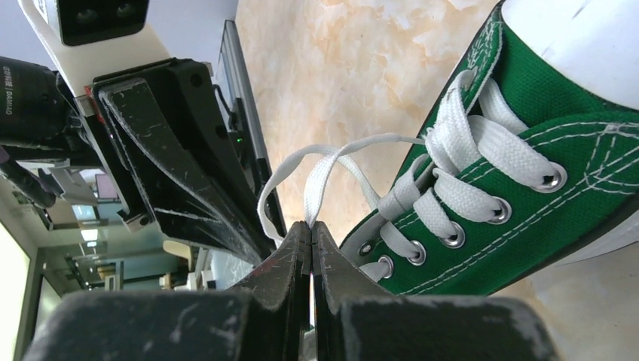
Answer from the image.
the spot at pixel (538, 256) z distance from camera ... 0.11 metres
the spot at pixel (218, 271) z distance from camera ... 0.82 metres
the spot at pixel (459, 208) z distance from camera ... 0.10 metres
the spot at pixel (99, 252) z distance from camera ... 4.27 metres
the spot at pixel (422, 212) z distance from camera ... 0.12 metres
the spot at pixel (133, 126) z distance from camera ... 0.17 metres
